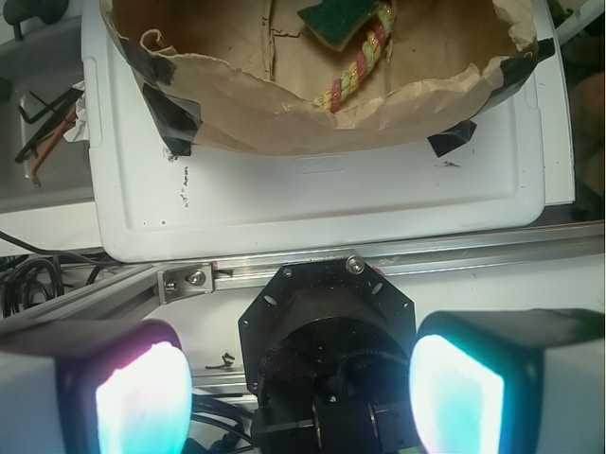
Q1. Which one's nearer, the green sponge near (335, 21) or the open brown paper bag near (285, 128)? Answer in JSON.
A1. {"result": "open brown paper bag"}

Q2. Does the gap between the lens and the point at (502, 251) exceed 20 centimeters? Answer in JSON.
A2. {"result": true}

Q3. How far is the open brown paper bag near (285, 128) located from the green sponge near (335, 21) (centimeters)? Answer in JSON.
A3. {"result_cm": 12.6}

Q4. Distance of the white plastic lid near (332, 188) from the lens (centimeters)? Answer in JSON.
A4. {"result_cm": 27.2}

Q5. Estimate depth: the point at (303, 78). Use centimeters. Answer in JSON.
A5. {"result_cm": 25.6}

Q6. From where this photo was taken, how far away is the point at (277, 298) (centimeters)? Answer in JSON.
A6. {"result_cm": 27.2}

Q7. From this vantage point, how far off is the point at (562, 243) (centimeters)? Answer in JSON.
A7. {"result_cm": 26.8}

